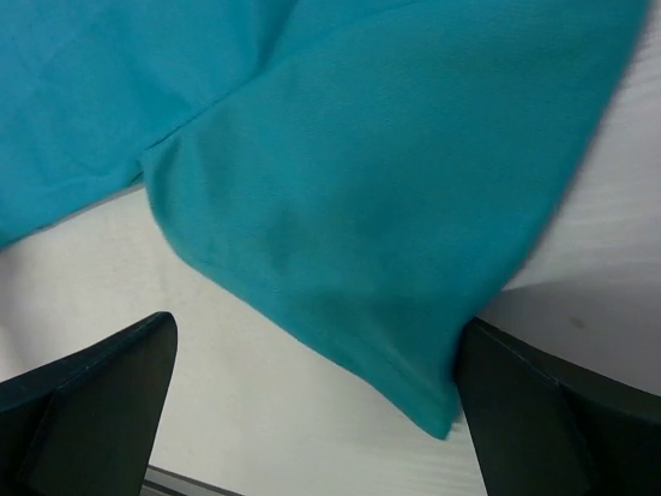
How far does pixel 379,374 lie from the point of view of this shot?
16.4 cm
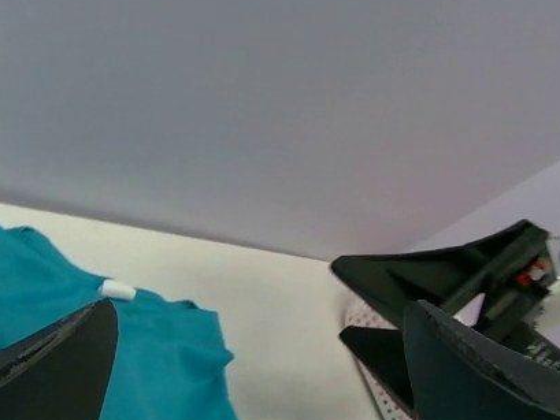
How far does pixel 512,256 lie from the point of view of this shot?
30.1 cm
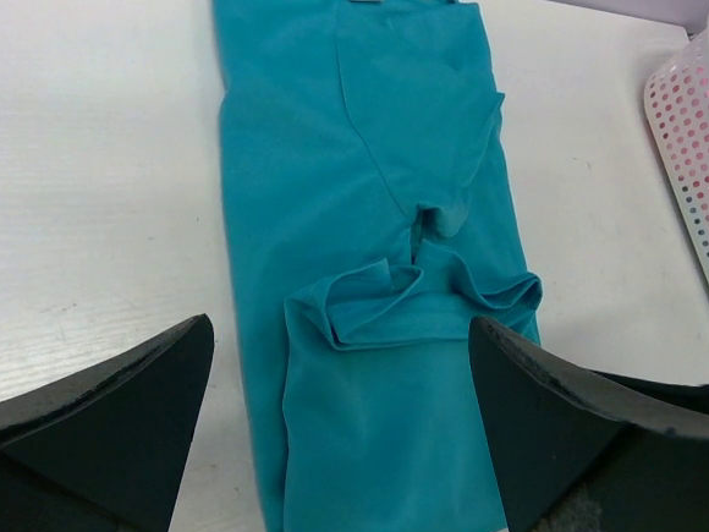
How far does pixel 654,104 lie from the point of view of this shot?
46.9 cm
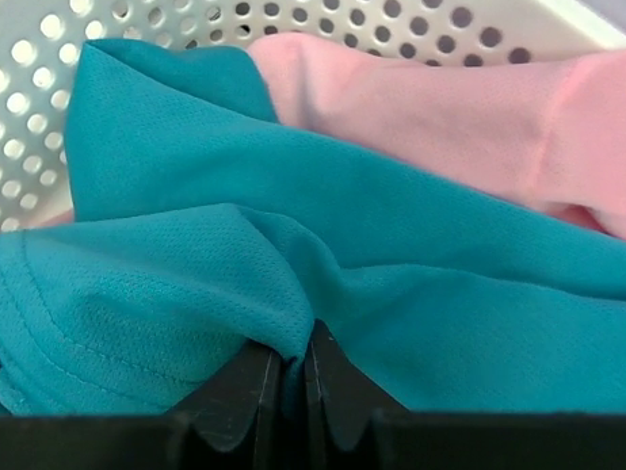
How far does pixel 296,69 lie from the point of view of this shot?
18.9 cm
